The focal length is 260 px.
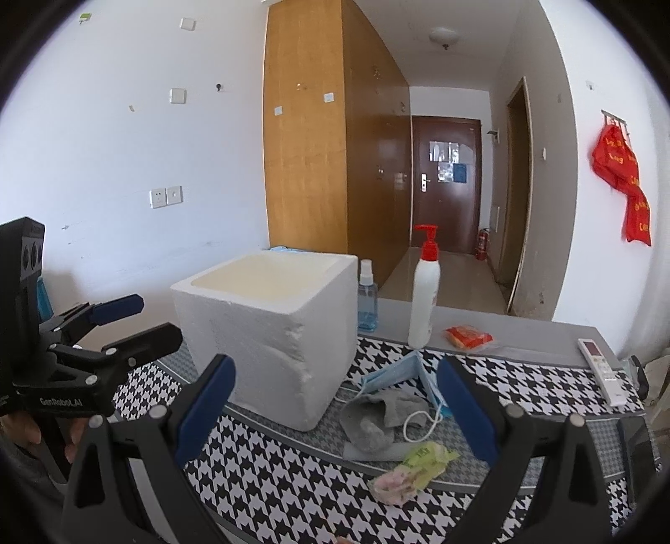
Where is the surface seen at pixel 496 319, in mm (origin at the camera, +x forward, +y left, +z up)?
(462, -339, -74)

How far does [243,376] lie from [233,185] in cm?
137.0

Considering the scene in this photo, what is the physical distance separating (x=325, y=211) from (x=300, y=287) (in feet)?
3.942

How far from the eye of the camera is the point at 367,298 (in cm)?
44.6

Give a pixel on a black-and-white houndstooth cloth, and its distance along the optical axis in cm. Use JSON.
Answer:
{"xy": [293, 481], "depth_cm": 20.0}

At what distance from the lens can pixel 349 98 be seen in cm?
121.9

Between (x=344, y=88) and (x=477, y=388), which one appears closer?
(x=477, y=388)

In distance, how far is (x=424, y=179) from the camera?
3.357 metres

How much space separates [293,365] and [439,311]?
38.9 cm

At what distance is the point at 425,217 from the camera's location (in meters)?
3.557

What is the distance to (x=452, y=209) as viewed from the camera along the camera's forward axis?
3344mm

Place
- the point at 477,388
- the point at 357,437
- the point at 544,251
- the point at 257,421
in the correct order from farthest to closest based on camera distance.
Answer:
the point at 544,251, the point at 257,421, the point at 357,437, the point at 477,388

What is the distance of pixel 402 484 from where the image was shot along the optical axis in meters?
0.170

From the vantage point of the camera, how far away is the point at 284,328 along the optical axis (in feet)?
0.679

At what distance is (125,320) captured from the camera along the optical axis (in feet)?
2.818

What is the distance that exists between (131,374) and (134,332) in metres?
0.819

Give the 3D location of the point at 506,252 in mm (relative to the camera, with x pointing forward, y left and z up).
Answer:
(2289, -1816, 345)

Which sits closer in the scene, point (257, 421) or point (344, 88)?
point (257, 421)
